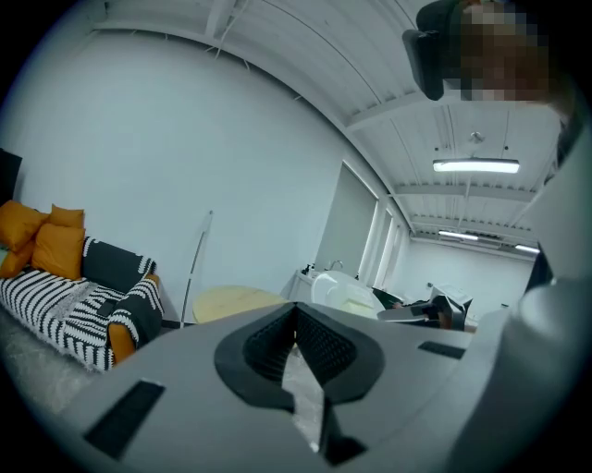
point (376, 216) vs point (216, 282) farther: point (376, 216)
depth at point (277, 254): 1.4 meters
point (212, 117) depth value: 0.9 meters
point (383, 266) depth value: 3.4 meters
range to point (254, 204): 1.2 meters
point (256, 259) distance from viewpoint: 1.3 meters
